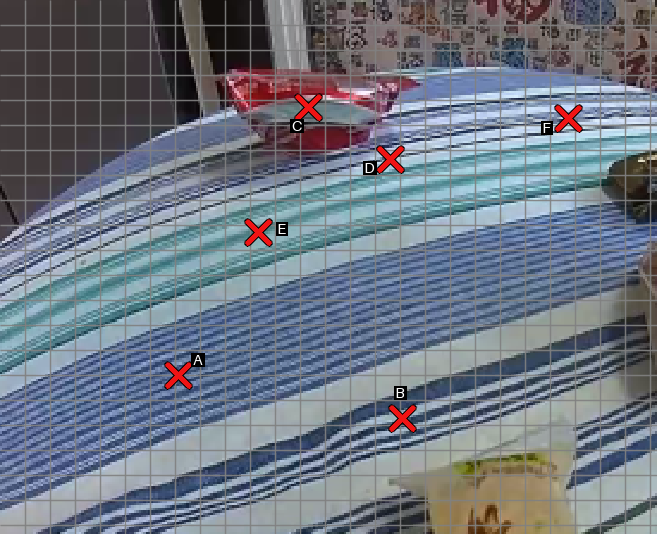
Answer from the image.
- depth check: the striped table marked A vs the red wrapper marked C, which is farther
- Looks like the red wrapper.
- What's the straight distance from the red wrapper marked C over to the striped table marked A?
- About 13.0 cm, straight-line.
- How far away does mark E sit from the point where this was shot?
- Maybe 22.5 cm.
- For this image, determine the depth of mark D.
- I'd estimate 26.7 cm.
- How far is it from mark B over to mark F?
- Best guess: 24.7 cm.
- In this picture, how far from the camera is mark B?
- Approximately 13.8 cm.
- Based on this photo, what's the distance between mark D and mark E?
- Roughly 8.2 cm.
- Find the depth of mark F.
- Its depth is about 30.0 cm.
